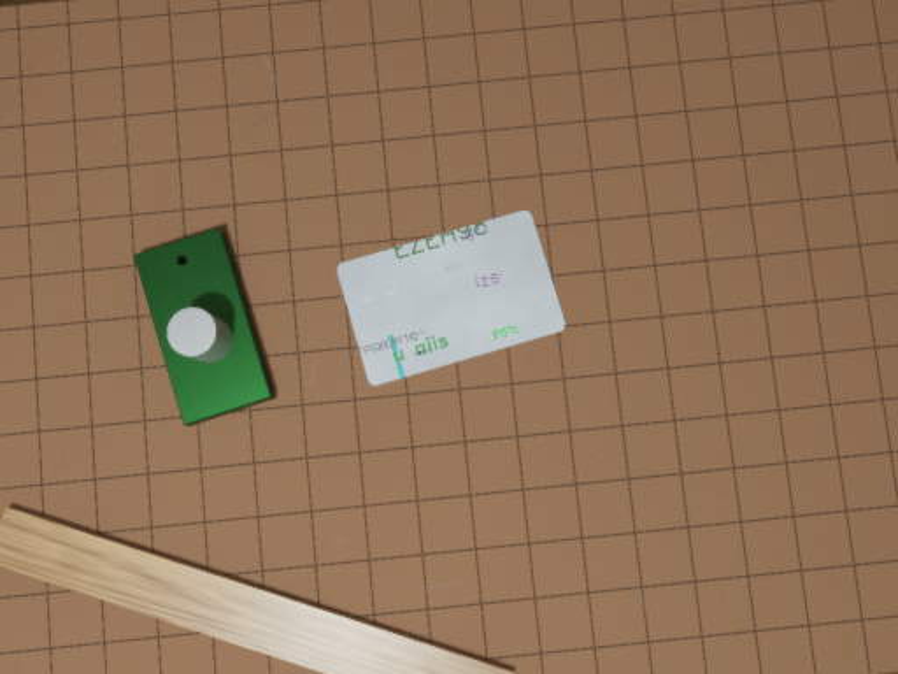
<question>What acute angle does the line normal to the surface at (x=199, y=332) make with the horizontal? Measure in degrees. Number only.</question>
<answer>90</answer>
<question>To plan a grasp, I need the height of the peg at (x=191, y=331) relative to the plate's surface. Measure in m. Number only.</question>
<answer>0.03</answer>
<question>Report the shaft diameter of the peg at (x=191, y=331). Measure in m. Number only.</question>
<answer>0.02</answer>
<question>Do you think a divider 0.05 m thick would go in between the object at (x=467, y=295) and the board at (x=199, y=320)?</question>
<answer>Nope</answer>
